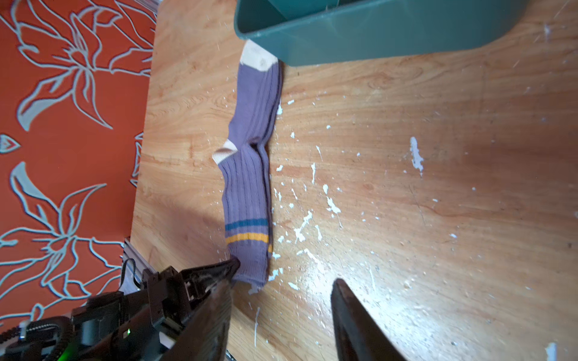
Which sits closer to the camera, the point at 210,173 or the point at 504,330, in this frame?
The closer one is the point at 504,330.

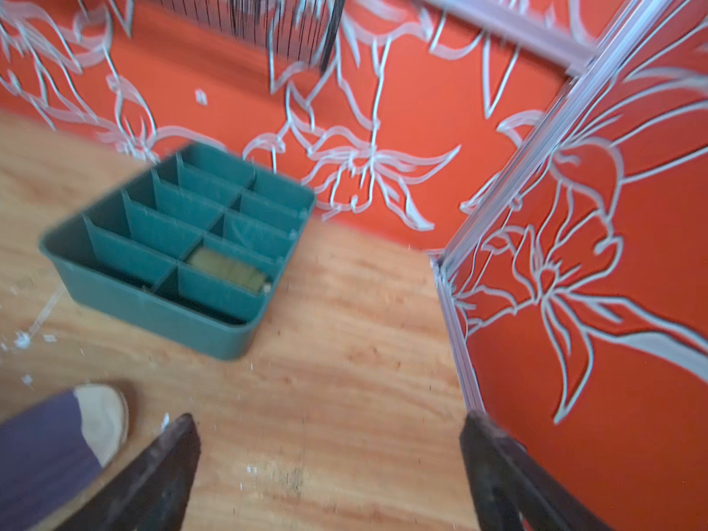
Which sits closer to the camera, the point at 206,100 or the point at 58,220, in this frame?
The closer one is the point at 58,220.

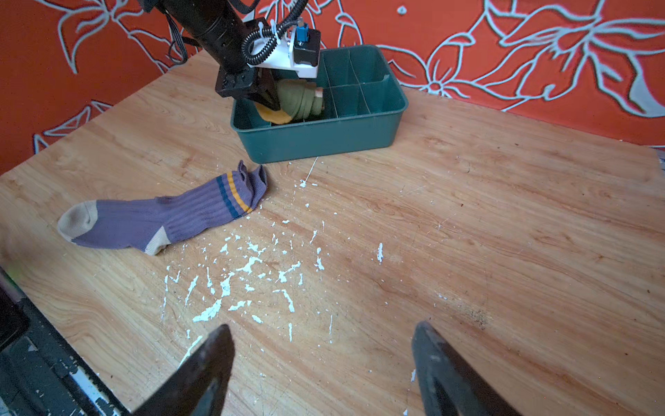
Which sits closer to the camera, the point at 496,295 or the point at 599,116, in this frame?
The closer one is the point at 496,295.

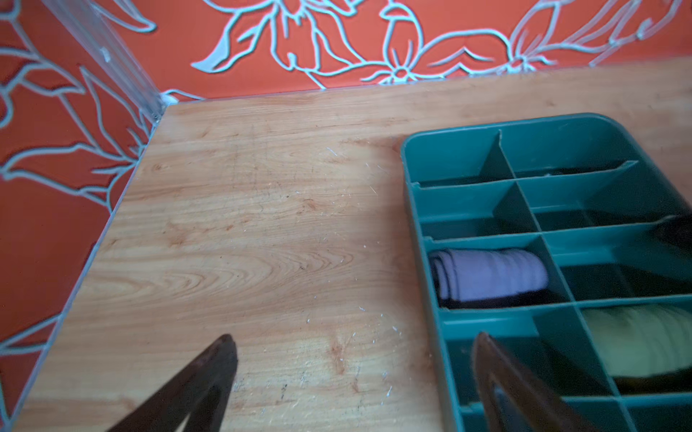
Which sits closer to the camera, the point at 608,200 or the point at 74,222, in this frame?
The closer one is the point at 608,200.

